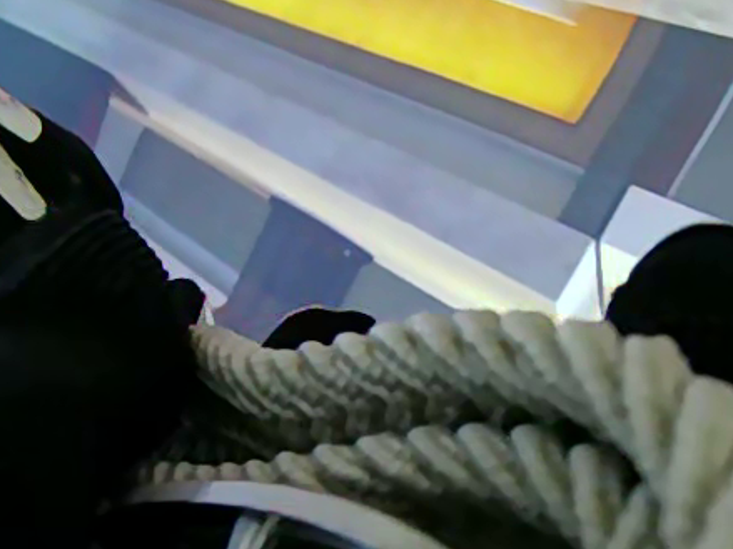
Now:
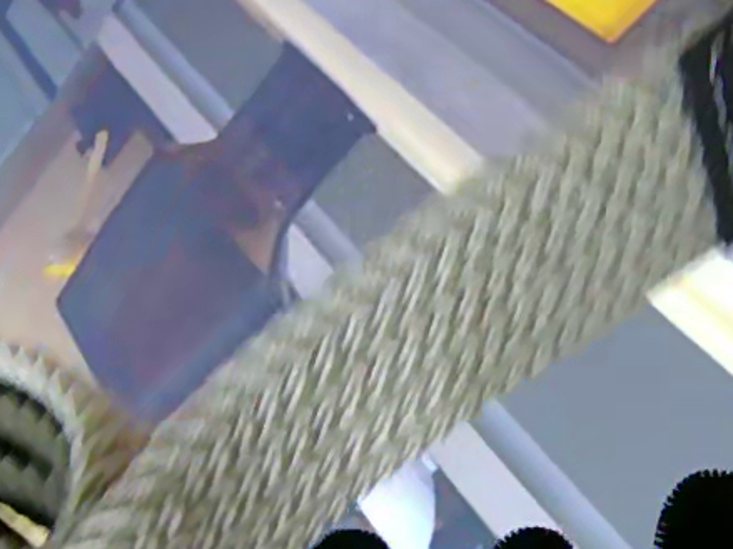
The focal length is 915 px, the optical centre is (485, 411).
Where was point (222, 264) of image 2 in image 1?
hidden
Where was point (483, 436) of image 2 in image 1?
hidden
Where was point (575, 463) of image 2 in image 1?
hidden
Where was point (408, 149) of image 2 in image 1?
[407, 270]
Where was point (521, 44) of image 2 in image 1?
[490, 145]
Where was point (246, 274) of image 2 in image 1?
hidden
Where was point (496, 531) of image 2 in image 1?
out of view
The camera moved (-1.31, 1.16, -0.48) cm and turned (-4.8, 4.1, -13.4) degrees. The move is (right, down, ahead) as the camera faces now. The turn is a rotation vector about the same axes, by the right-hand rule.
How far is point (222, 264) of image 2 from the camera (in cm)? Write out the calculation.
In image 1: hidden, so can't triangulate
Estimated depth ≈ 58.2 cm
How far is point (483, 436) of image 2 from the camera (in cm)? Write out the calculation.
In image 1: hidden, so can't triangulate
Estimated depth ≈ 46.0 cm
